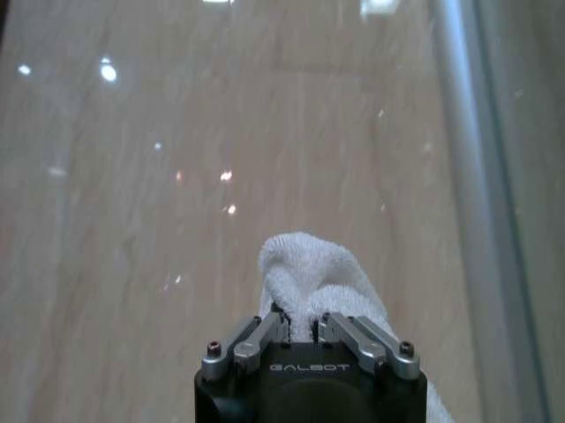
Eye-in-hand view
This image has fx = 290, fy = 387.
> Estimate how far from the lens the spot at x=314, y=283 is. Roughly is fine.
roughly 18 centimeters
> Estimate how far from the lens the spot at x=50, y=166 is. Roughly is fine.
roughly 30 centimeters
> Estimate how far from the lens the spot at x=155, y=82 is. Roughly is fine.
roughly 33 centimeters
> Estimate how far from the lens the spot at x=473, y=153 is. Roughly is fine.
roughly 32 centimeters
